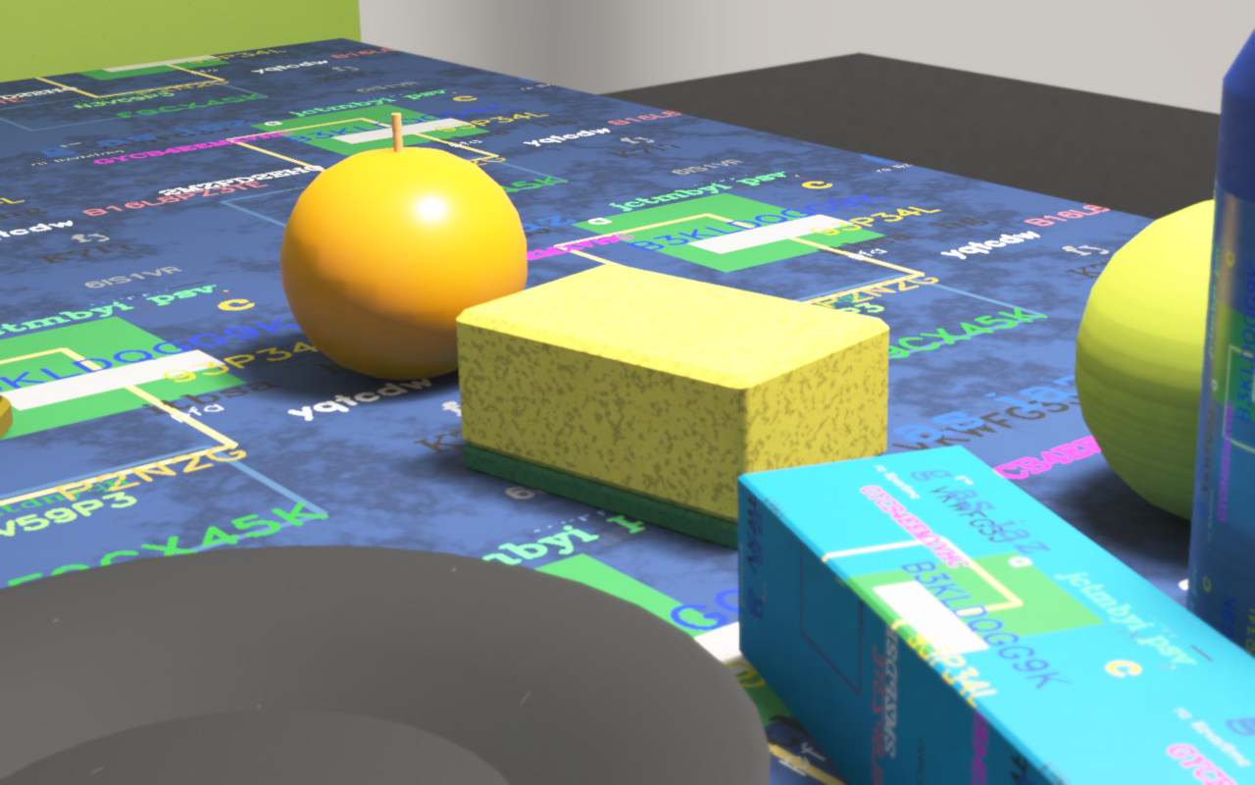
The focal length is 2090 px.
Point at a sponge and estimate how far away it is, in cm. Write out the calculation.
Pixel: (665, 392)
Opposite edges: (459, 363), (885, 450)
Size in the image = √((885 - 459)² + (450 - 363)²) = 435 px
True size ≈ 10.2 cm
Distance from the camera = focal length × true size / size in the image = 2090 × 10.2 / 435 = 49.0 cm
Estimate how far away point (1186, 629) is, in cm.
32.3
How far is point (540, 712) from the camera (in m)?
0.362
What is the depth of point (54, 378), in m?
0.578
